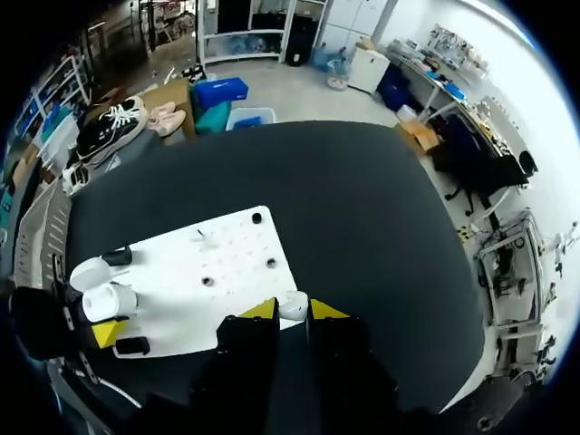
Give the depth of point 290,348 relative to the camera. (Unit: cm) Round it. Approximately 20 cm.
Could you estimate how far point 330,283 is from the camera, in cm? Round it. Approximately 24 cm.
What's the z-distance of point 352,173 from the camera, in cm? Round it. Approximately 31 cm.
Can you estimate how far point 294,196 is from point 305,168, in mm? Approximately 60 mm.
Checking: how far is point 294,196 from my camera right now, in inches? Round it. Approximately 11 in.
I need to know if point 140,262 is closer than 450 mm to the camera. Yep.
